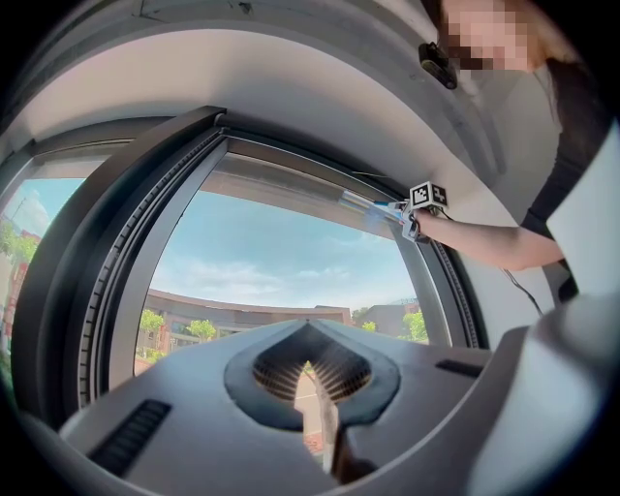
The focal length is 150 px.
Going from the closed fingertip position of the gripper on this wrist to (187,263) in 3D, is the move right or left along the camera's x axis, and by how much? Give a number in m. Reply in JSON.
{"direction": "left", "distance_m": 0.284}

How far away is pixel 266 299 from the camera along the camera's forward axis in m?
0.32

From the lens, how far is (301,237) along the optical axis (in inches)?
17.00

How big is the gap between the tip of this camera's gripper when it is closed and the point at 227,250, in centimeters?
31.1

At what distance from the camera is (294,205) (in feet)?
1.55

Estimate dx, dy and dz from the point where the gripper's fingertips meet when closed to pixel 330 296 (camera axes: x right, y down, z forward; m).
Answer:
(0.057, 0.083, 0.270)

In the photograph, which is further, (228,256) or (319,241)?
(319,241)

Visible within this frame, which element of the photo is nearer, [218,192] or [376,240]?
[218,192]

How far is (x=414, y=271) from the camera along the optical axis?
1.678 ft

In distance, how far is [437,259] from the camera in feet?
1.44

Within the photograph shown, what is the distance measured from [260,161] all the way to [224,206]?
183 millimetres

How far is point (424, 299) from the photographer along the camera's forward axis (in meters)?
0.45

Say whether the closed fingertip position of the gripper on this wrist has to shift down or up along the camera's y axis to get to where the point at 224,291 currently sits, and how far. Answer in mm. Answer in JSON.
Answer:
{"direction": "down", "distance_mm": 47}

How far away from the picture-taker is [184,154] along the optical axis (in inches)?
7.95

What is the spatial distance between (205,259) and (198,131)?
302mm

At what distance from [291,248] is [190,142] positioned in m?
0.35

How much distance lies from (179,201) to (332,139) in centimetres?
46.7

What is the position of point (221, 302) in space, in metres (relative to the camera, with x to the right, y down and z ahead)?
(-0.188, 0.124, 0.283)

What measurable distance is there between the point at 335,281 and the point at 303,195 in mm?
316

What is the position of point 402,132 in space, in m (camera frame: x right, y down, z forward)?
(0.329, -0.395, 0.371)

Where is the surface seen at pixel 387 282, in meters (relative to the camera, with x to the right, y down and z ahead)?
(0.286, 0.126, 0.468)

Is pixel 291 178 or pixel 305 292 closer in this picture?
pixel 305 292

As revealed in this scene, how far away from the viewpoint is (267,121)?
0.36 m

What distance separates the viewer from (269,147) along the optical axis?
32.7cm

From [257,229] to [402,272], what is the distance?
21.88 inches
